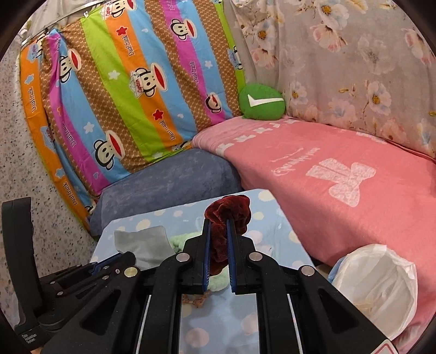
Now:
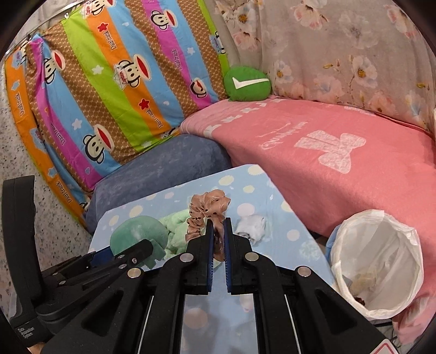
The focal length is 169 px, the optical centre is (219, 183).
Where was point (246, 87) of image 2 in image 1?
[261, 105]
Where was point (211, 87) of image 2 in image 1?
[225, 103]
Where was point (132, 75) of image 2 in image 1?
[148, 84]
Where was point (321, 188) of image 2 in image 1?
[328, 220]
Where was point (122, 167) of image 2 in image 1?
[131, 175]
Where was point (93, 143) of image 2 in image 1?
[104, 149]
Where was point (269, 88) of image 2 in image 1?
[284, 108]
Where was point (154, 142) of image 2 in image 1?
[165, 153]
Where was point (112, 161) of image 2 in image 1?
[121, 169]
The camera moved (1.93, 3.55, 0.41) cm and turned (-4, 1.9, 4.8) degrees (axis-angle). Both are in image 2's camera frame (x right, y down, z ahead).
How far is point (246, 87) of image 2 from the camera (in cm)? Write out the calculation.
Match in image 1: (261, 105)
Lens distortion: too large to triangulate
Depth ≈ 107.8 cm
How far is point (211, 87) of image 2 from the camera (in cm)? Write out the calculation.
Match in image 1: (225, 103)
Lens distortion: too large to triangulate
Depth ≈ 108.1 cm
